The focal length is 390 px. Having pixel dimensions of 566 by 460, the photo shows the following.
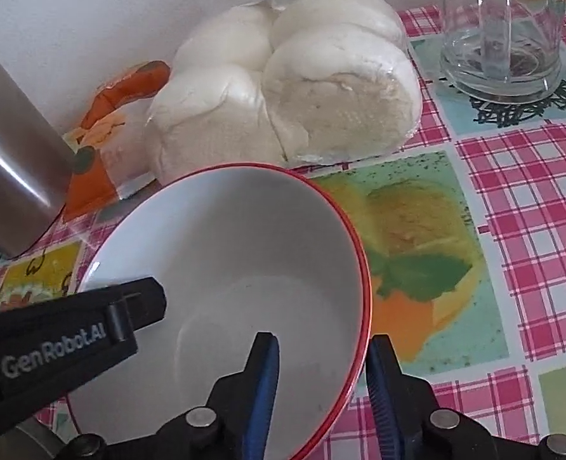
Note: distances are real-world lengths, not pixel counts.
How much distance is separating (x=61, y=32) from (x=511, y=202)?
438 millimetres

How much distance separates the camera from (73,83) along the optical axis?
15.22 inches

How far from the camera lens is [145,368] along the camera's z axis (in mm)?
150

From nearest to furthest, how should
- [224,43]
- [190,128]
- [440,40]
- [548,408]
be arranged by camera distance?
1. [548,408]
2. [190,128]
3. [224,43]
4. [440,40]

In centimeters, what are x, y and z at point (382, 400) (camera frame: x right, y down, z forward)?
(2.3, 4.1, 8.5)

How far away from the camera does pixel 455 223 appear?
0.539 ft

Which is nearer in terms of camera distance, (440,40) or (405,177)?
(405,177)

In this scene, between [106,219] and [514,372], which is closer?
[514,372]

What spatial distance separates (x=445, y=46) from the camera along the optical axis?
0.216m

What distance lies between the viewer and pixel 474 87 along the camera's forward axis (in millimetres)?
204

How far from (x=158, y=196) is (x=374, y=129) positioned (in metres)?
0.106

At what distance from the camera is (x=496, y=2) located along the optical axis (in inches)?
4.89

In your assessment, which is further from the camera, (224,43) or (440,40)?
(440,40)

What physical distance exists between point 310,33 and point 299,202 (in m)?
0.093

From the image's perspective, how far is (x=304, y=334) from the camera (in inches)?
5.75

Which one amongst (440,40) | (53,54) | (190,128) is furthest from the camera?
(53,54)

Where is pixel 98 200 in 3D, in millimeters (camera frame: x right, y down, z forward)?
(-125, -20, 243)

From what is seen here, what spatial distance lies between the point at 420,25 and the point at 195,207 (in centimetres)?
24.9

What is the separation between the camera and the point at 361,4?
7.21 inches

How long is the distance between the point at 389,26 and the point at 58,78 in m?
0.382

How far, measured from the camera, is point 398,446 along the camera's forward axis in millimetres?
68

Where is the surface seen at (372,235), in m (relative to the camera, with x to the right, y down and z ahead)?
(0.041, 0.002, 0.177)

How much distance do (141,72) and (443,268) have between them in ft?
0.913
